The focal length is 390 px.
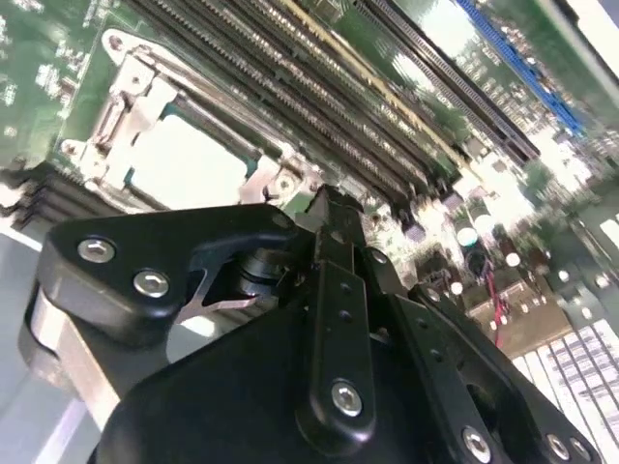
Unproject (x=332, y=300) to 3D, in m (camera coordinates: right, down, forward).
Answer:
(0.005, 0.015, 0.084)

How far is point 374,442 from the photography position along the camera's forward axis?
64mm

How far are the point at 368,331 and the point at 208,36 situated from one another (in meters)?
0.11

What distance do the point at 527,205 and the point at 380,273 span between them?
0.10 metres

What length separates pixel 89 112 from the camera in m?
0.16

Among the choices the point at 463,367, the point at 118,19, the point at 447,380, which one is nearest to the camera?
the point at 447,380

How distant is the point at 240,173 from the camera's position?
0.531 feet

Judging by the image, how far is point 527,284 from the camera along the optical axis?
176 millimetres

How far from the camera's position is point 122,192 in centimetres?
17.7

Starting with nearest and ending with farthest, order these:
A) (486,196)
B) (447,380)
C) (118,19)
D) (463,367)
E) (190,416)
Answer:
(190,416) < (447,380) < (463,367) < (118,19) < (486,196)

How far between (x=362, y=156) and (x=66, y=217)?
0.15 m

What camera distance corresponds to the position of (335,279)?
9.3 centimetres

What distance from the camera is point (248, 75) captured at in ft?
0.47

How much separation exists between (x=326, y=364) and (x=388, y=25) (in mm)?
106

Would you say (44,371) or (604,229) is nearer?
(44,371)

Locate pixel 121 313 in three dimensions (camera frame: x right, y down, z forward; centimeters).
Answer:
(-3.1, 1.4, 6.4)

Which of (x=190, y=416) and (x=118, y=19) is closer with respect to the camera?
(x=190, y=416)

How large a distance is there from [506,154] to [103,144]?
0.534ft

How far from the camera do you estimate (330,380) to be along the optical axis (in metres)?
0.06

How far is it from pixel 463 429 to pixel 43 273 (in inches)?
3.08

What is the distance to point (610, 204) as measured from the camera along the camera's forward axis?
6.14 inches

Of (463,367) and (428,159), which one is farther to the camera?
(428,159)

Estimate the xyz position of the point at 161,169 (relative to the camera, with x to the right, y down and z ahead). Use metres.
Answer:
(-0.062, -0.026, 0.163)
